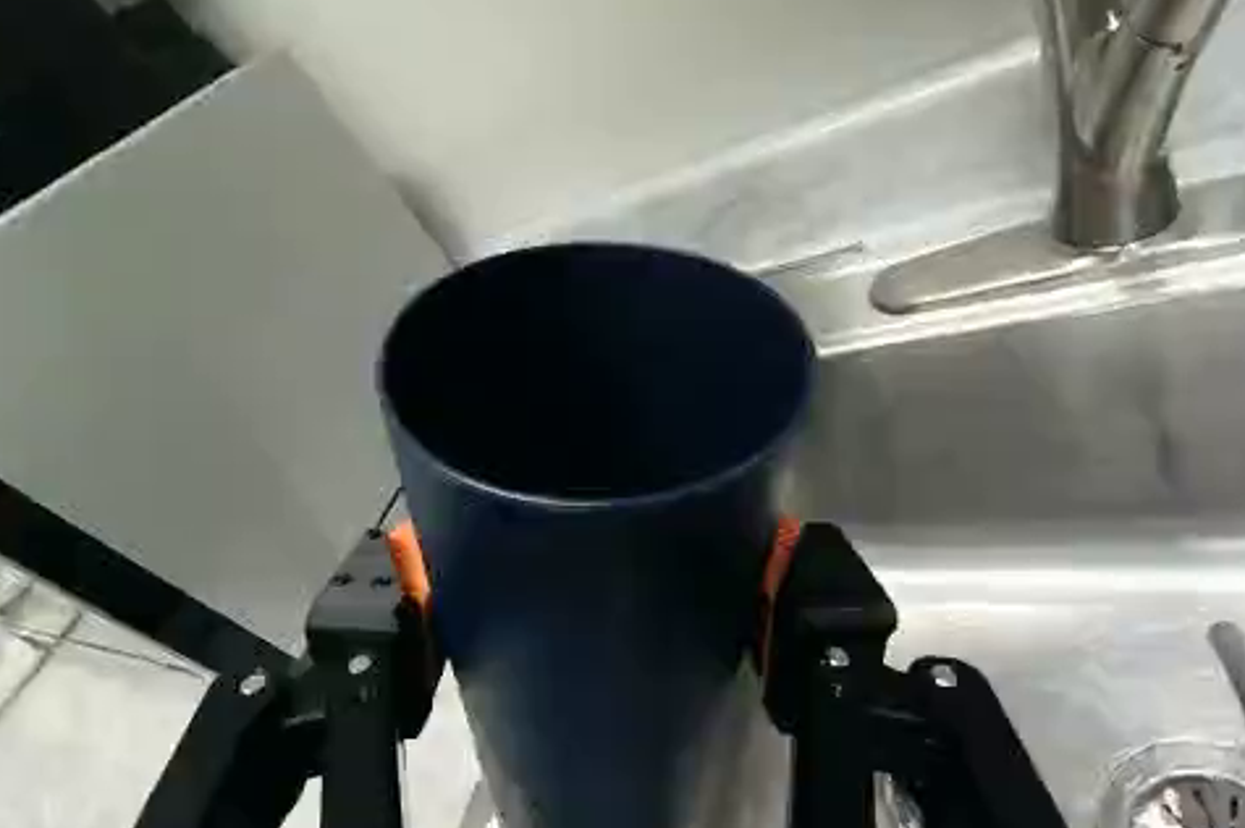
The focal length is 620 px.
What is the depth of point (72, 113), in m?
0.373
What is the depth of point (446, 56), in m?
0.509
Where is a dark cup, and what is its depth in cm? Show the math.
Location: (596, 402)
Edges: (495, 797), (625, 246)
Apparent size = √((625 − 495)² + (797 − 246)²) = 566 px
Actual size ≈ 14.3 cm
Distance from the camera = focal length × actual size / apparent size = 620 × 14.3 / 566 = 15.7 cm
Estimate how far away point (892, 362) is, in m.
0.397
